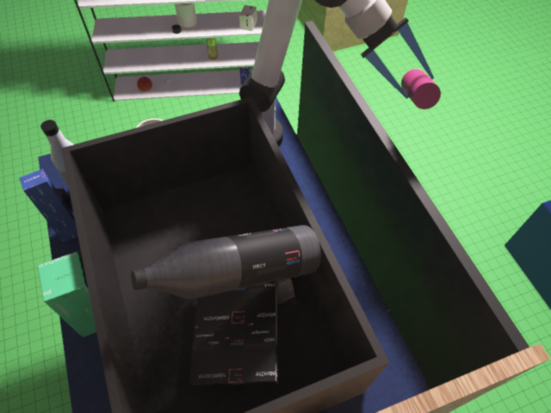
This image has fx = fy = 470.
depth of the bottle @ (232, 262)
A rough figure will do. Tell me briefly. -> The bottle @ (232, 262) sits about 73 cm away.
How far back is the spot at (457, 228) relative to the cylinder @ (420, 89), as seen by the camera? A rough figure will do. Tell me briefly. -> by 113 cm
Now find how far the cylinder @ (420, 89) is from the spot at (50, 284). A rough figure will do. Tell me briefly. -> roughly 74 cm
